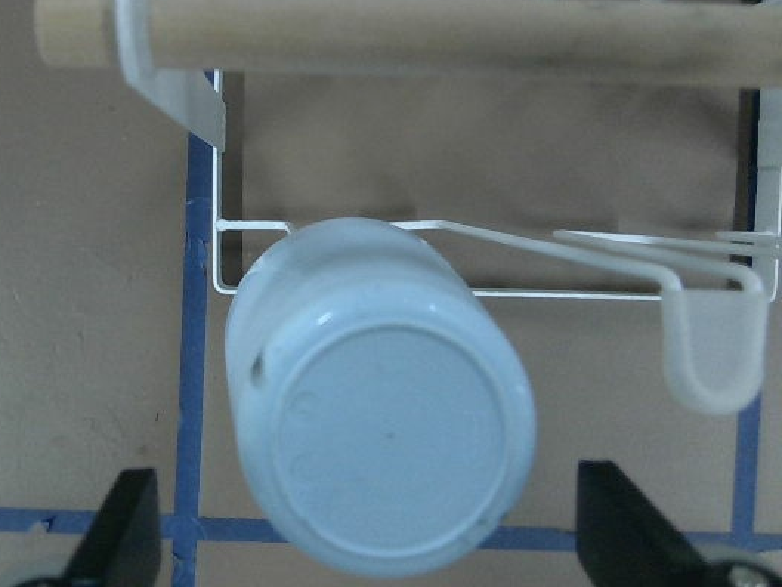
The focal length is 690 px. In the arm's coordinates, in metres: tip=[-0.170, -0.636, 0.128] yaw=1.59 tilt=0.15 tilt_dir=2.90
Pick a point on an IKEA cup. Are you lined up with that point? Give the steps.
IKEA cup: at (382, 447)
Where the gripper would land: (362, 479)
Offset right in the image ≈ 0.000 m
Offset up in the image ≈ 0.017 m
Image right, in the arm's axes = (cos(yaw), sin(yaw)) = (cos(1.59), sin(1.59)) = (-0.019, 1.000)
Image up, in the arm's axes = (-sin(yaw), cos(yaw)) = (-1.000, -0.019)
Move = offset right × image right + offset up × image up = 0.000 × (-0.019, 1.000) + 0.017 × (-1.000, -0.019) = (-0.017, 0.000) m
Target = tip + move = (-0.170, -0.636) + (-0.017, 0.000) = (-0.187, -0.636) m
Length of the move = √((-0.017)² + 0.000²) = 0.017 m
Lined up (within 0.02 m)? 0.017 < 0.02, so yes
